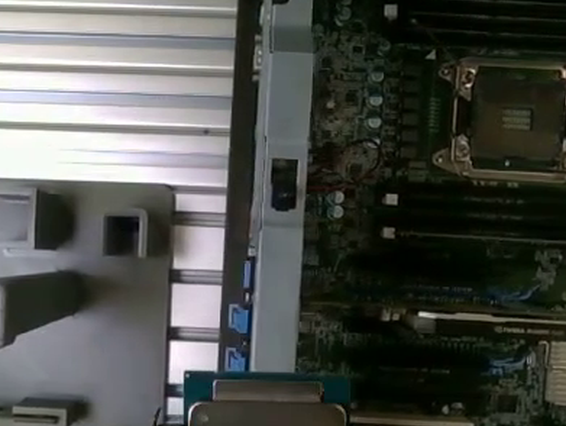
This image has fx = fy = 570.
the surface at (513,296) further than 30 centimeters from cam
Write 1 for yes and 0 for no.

1

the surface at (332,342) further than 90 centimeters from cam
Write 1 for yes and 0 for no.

0

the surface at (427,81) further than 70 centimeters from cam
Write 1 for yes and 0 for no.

0

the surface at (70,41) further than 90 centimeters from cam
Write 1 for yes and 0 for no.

0

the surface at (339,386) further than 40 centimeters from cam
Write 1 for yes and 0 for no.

0

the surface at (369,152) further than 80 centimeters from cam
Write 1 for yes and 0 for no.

0

